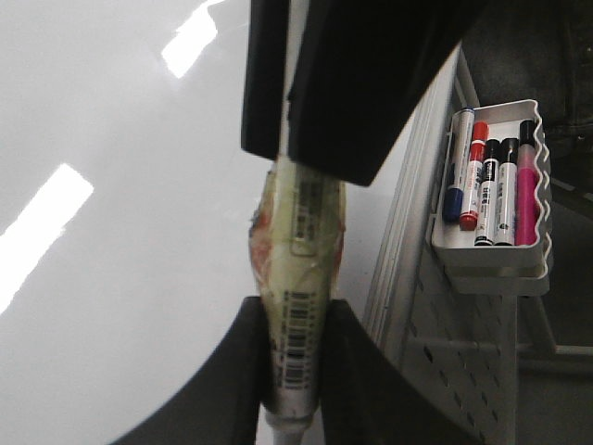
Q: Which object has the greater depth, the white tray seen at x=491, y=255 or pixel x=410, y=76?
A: white tray seen at x=491, y=255
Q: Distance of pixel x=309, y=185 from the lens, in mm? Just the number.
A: 101
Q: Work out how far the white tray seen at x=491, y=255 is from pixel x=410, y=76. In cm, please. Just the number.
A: 31.0
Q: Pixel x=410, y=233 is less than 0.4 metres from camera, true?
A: Yes.
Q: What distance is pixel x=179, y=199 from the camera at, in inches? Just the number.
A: 8.1
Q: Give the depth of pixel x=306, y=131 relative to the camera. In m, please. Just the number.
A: 0.092
